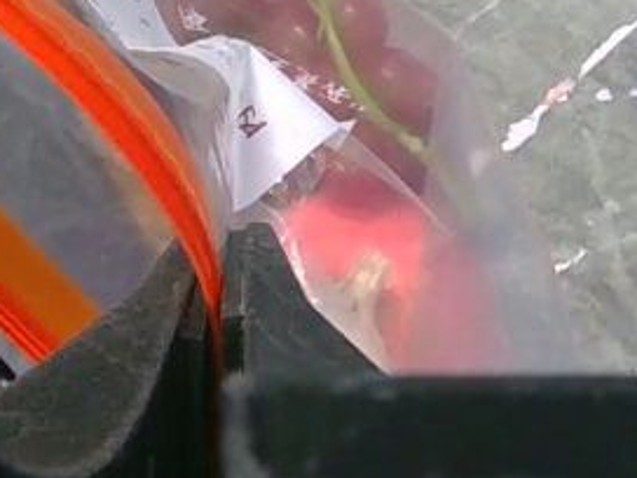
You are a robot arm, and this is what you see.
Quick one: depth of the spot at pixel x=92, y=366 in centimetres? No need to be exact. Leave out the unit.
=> 9
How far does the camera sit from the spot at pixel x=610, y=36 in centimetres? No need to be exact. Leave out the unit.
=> 29
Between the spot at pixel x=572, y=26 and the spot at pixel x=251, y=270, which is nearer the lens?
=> spot at pixel x=251, y=270
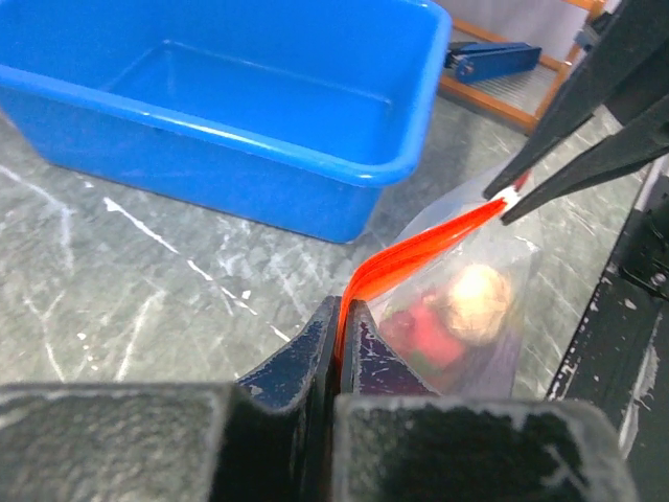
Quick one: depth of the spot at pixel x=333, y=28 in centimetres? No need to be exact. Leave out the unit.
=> 54
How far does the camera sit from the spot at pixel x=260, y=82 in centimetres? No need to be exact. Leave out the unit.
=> 58
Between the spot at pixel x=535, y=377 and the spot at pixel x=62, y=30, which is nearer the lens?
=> spot at pixel x=535, y=377
